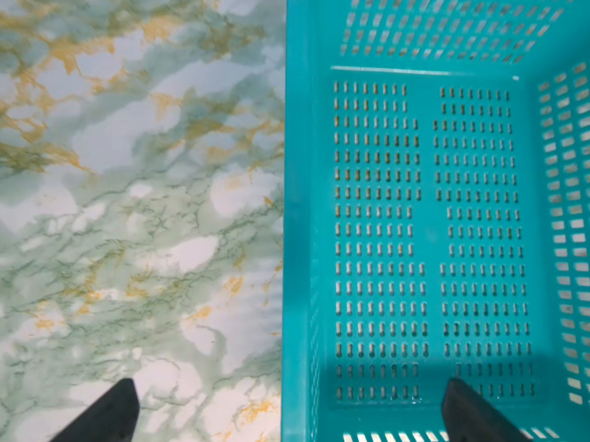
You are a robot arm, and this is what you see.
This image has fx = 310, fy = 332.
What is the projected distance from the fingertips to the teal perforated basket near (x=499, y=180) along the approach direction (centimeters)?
Roughly 20.5 centimeters
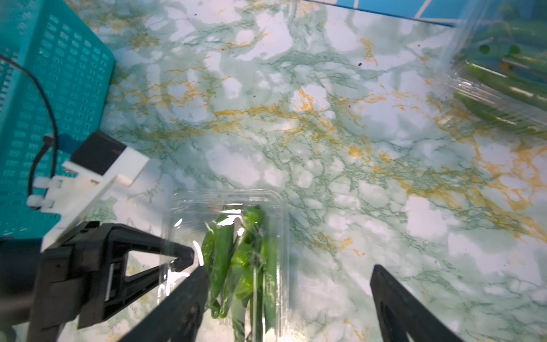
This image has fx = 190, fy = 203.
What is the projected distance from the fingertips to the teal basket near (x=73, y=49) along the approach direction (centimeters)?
Roughly 23.7 centimeters
